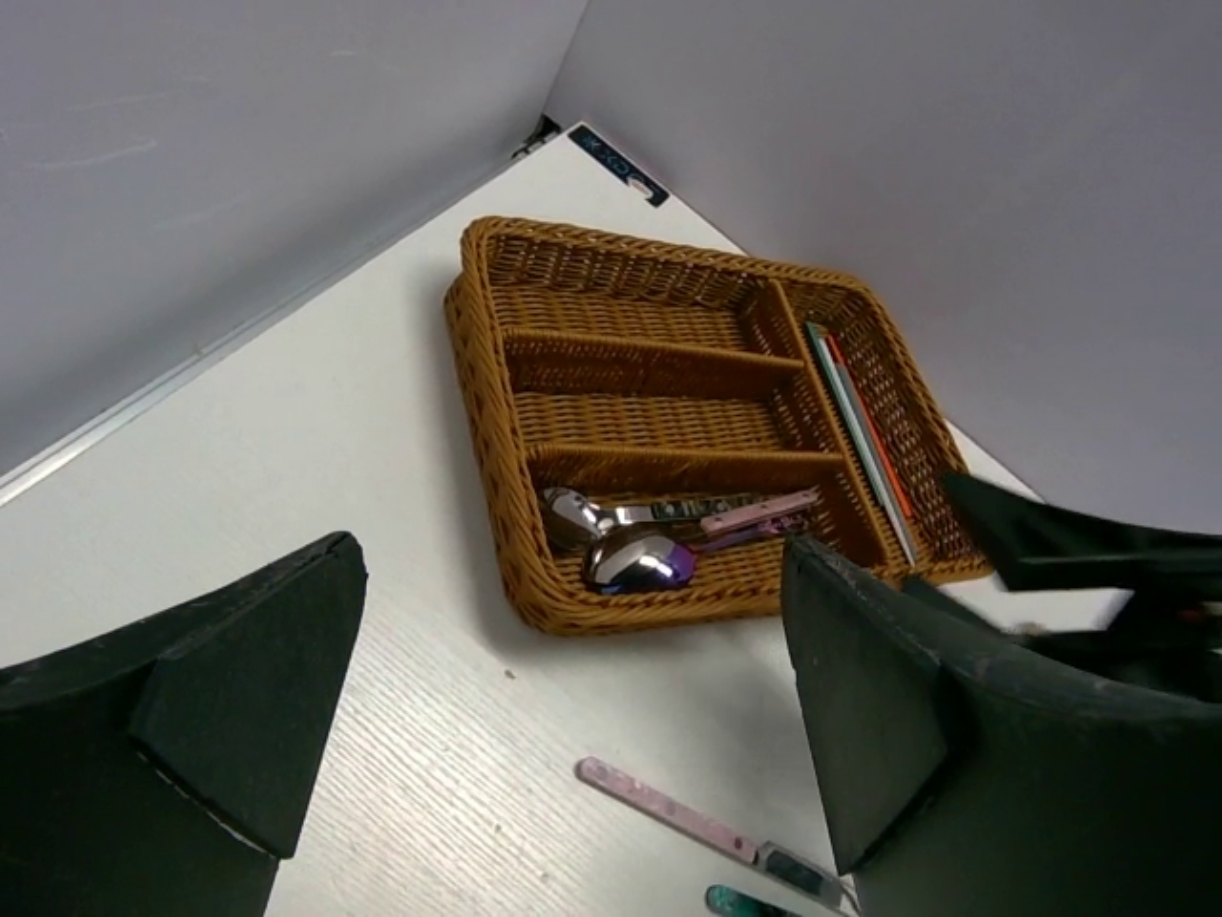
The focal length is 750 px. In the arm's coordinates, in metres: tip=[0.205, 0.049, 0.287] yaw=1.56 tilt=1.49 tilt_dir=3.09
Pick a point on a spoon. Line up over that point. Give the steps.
Spoon: pixel (575, 520)
Spot straight below the gripper: (329, 794)
Error right in the image ≈ 0.107 m
Error up in the image ≈ 0.159 m
Image right, in the arm's axes = (cos(yaw), sin(yaw)) = (cos(1.56), sin(1.56)) = (0.011, 1.000)
Image up, in the arm's axes = (-sin(yaw), cos(yaw)) = (-1.000, 0.011)
Move = error right × image right + error up × image up = 0.107 × (0.011, 1.000) + 0.159 × (-1.000, 0.011) = (-0.158, 0.109) m
Goal = tip + move = (0.205, 0.049) + (-0.158, 0.109) = (0.047, 0.158) m
Length of the move = √((-0.158)² + 0.109²) = 0.192 m
Lined up to begin with (within 0.02 m)? 0.192 ≥ 0.02, so no
